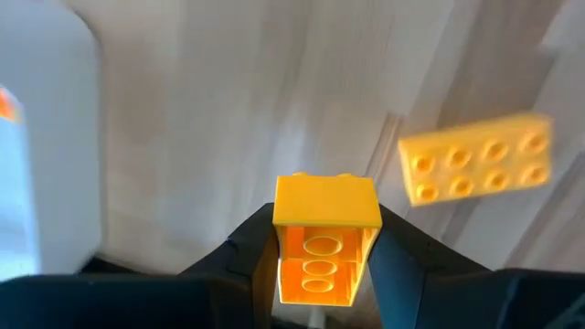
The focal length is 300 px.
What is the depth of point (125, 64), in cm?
17.3
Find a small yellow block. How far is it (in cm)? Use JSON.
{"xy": [484, 158], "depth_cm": 13.9}
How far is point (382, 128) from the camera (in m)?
0.164
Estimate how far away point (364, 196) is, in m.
0.092
